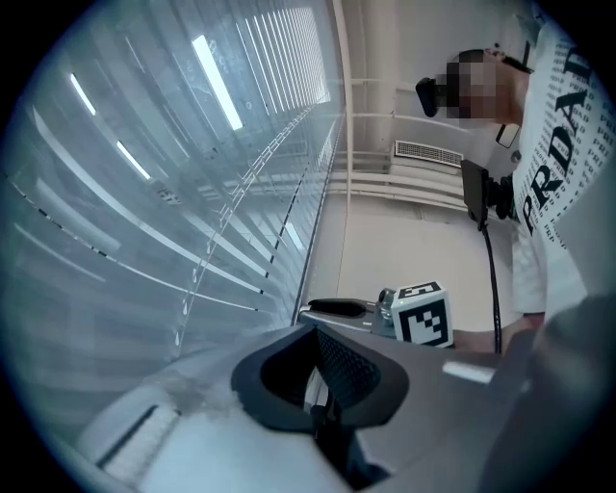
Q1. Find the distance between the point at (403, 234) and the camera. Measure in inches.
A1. Estimated at 64.1in.

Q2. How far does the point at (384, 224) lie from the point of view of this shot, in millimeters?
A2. 1718mm from the camera.

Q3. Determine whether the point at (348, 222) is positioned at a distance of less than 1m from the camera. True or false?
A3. false

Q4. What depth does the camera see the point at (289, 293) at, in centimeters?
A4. Roughly 22.0cm from the viewpoint.

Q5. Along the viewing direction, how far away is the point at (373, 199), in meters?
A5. Roughly 1.947m from the viewpoint.

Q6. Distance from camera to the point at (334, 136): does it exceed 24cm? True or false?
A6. true

